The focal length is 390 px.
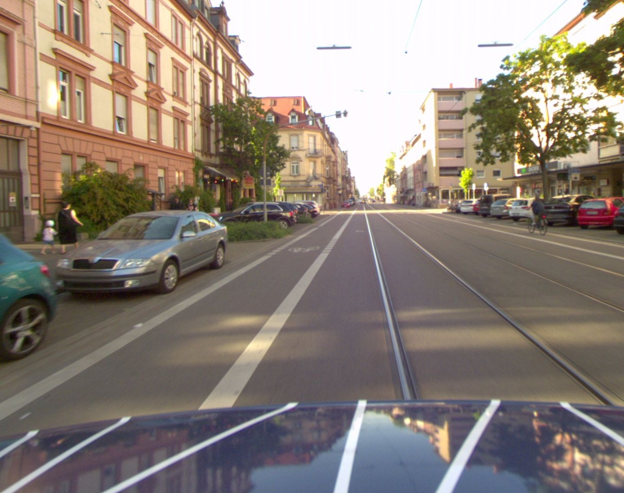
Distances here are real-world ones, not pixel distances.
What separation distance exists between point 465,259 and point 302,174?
5031cm

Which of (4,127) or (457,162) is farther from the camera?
(457,162)

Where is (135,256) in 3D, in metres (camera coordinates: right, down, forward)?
(-2.93, 0.14, 7.25)

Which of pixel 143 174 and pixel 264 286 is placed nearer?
pixel 264 286

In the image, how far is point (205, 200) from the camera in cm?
2828

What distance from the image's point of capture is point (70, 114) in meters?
17.9

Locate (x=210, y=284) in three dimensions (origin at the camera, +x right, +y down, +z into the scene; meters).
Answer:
(-2.12, 0.79, 9.08)

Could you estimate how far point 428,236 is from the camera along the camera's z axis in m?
16.4

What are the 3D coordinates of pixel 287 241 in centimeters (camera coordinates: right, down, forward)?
(-95, -28, 1786)

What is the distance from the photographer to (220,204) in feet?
98.5

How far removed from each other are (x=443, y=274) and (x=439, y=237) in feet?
25.8

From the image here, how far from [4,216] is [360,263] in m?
13.2

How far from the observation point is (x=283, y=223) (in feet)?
68.9

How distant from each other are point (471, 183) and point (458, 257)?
154ft

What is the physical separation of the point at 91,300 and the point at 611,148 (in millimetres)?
31088

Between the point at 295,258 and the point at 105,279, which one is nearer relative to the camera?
the point at 105,279

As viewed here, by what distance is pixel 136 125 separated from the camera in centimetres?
2265

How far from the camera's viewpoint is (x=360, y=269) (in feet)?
31.2

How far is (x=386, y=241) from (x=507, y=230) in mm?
7612

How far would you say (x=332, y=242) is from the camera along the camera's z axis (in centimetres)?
1565

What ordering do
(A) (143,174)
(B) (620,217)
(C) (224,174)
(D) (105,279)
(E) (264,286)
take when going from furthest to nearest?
(C) (224,174) → (A) (143,174) → (B) (620,217) → (E) (264,286) → (D) (105,279)

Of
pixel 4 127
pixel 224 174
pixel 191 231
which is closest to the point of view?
pixel 191 231

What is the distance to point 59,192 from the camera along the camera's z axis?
688 inches
